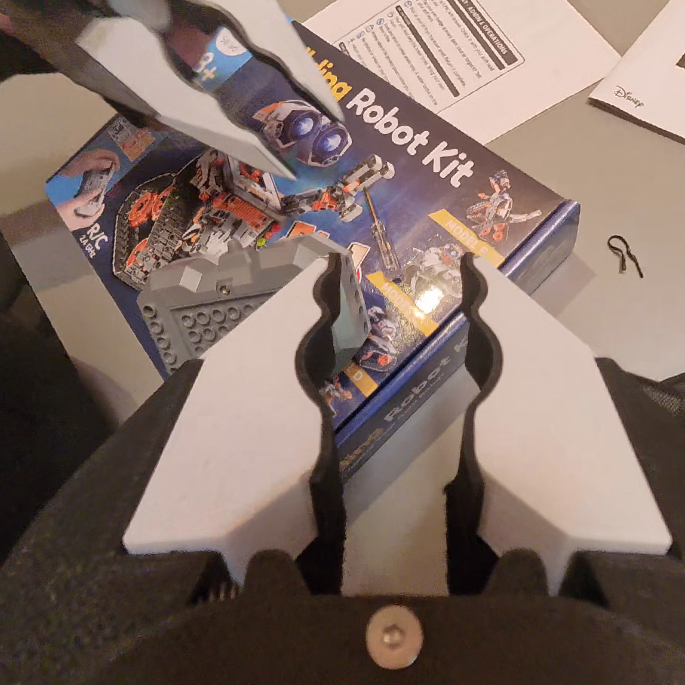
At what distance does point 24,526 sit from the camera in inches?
11.13

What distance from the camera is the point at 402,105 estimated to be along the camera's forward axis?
11.02 inches

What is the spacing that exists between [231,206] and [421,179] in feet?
0.403

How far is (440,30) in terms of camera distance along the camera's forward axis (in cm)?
35.5

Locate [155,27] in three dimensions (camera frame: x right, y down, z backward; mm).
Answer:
(-89, -155, -233)

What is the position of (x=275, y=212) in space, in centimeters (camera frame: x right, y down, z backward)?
(-3.8, -8.1, -29.2)

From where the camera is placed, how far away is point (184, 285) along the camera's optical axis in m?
0.225

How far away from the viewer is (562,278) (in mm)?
269

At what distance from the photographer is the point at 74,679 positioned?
56mm

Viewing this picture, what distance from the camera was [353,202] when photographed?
0.272 m

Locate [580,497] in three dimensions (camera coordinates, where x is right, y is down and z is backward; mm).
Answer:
(34, 21, -66)

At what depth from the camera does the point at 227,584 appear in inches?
2.74

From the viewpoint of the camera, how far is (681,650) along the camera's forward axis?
48 millimetres
